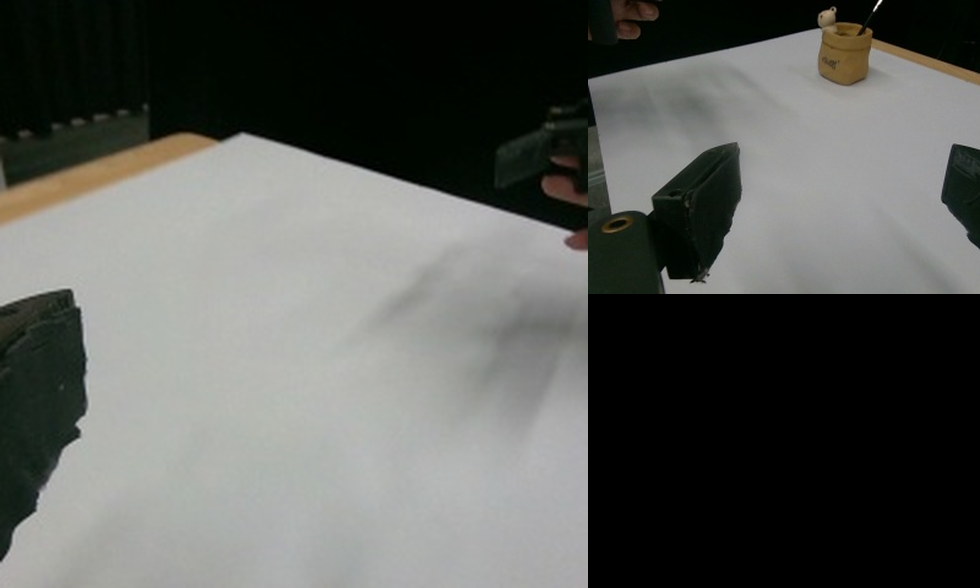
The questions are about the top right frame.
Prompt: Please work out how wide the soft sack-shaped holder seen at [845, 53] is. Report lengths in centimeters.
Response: 7.7 cm

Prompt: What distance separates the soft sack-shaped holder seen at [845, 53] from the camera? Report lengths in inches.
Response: 15.6 in

